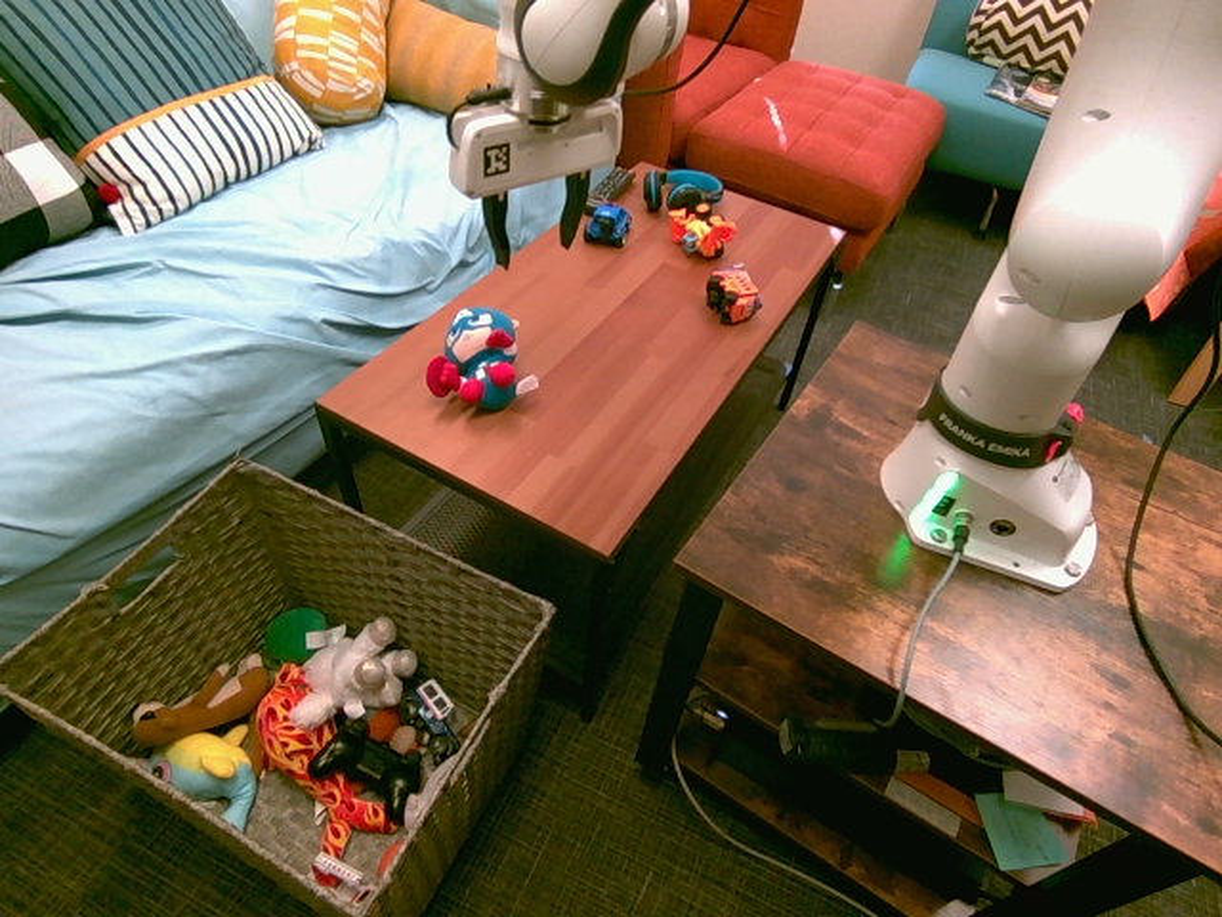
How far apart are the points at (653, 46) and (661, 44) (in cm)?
1.4
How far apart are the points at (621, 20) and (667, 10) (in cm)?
10.3
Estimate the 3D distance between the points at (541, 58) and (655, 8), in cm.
11.6
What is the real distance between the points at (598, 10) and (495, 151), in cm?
21.9
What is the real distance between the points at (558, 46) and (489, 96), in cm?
16.5
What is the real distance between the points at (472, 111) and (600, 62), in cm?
18.7
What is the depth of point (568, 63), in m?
0.585
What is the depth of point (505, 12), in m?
0.678
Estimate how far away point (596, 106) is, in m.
0.770
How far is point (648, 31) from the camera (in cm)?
62.2
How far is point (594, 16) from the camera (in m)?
0.562
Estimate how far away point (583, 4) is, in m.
0.559
